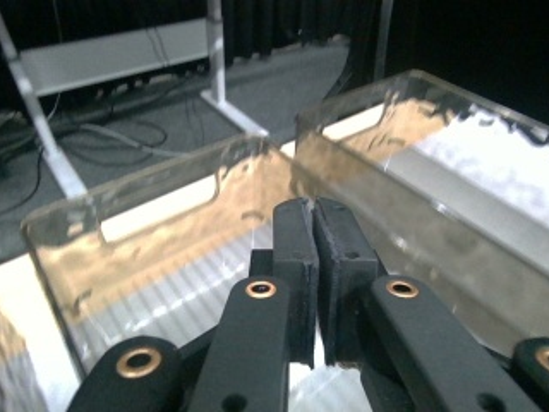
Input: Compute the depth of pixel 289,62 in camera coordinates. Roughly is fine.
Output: about 87 inches
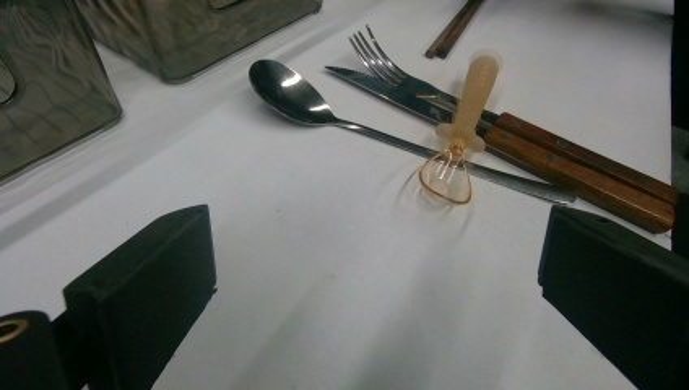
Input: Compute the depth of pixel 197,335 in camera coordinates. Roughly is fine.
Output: about 5 inches
